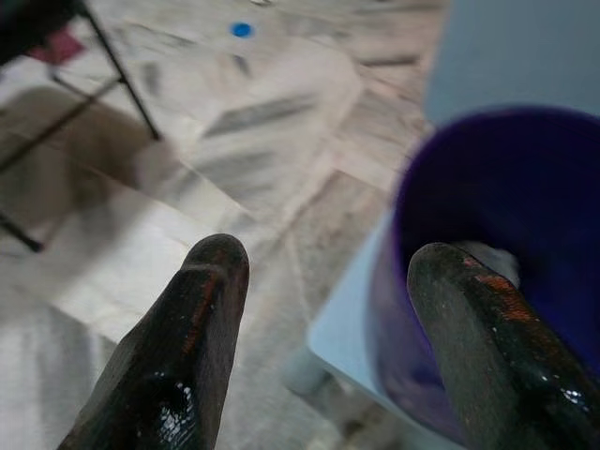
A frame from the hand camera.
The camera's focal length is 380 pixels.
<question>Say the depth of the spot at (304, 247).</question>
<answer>90.6 cm or so.</answer>
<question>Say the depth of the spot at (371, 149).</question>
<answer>106.2 cm or so.</answer>
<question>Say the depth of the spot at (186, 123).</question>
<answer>108.2 cm or so.</answer>
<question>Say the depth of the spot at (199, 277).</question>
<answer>7.2 cm or so.</answer>
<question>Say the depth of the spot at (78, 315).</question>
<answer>82.1 cm or so.</answer>
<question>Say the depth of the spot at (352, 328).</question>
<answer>52.1 cm or so.</answer>
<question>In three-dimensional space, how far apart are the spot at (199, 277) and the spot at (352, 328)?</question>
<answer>Best guess: 47.7 cm.</answer>
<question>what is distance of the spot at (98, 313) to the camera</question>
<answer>Estimated at 82.2 cm.</answer>
